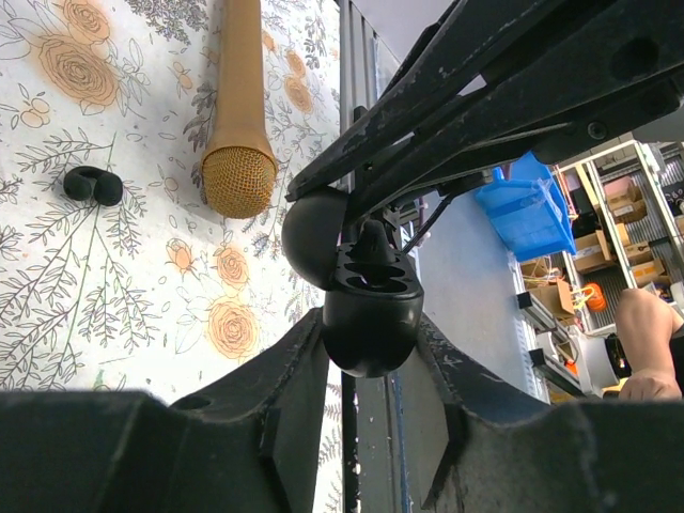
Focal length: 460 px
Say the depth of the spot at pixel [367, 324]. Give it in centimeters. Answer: The spot at pixel [367, 324] sits about 10.4 centimeters away.
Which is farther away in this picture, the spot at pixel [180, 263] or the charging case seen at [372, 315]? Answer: The spot at pixel [180, 263] is farther.
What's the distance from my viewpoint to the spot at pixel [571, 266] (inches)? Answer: 150.4 inches, roughly.
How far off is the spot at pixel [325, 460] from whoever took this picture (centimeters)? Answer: 31.8 centimeters from the camera.
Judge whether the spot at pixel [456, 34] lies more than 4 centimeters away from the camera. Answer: Yep.
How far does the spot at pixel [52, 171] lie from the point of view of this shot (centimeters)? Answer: Roughly 23.8 centimeters.
